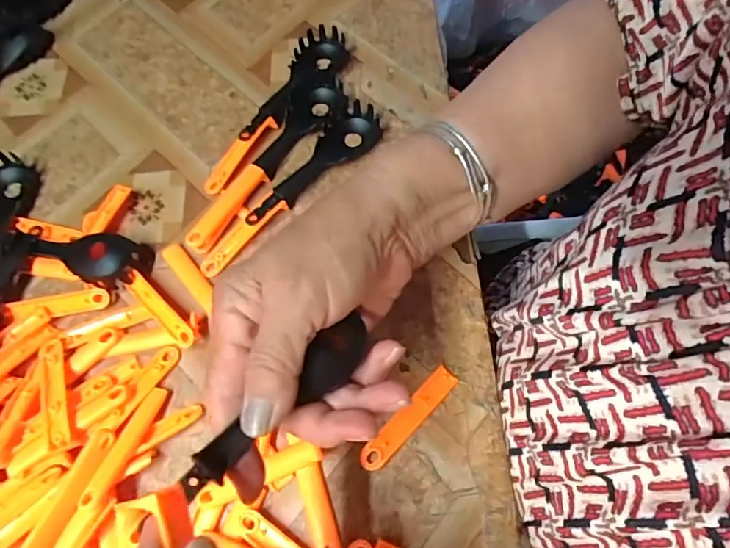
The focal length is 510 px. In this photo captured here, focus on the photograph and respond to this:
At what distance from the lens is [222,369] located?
0.727ft

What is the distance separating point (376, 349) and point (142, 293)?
187mm

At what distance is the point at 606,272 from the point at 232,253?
0.799 feet

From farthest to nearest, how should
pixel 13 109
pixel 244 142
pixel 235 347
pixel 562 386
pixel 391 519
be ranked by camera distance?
pixel 13 109 > pixel 244 142 > pixel 391 519 > pixel 562 386 > pixel 235 347

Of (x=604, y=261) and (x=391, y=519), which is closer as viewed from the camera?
(x=604, y=261)

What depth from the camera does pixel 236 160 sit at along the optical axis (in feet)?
1.278

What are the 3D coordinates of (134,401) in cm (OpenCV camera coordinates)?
(-14.4, 7.9, 32.0)

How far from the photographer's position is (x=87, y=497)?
28.5 centimetres

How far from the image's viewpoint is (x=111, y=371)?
1.094ft

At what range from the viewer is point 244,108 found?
42.0cm

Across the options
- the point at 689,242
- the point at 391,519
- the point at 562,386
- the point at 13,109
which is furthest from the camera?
the point at 13,109

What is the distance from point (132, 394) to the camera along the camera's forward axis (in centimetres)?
32.1

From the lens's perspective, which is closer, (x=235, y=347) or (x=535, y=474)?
(x=235, y=347)

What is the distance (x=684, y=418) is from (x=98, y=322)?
0.340 metres

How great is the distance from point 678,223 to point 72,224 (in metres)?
0.386

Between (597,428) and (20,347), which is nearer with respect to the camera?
(597,428)

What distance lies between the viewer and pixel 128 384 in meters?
0.324

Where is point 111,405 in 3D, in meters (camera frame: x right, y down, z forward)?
(-0.156, 0.081, 0.316)

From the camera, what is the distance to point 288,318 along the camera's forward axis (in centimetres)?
21.0

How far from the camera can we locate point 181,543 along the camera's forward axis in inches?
6.64

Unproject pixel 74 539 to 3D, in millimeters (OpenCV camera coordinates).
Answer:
(-157, 144, 278)

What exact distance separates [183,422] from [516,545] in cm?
20.6

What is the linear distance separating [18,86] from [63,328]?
245mm
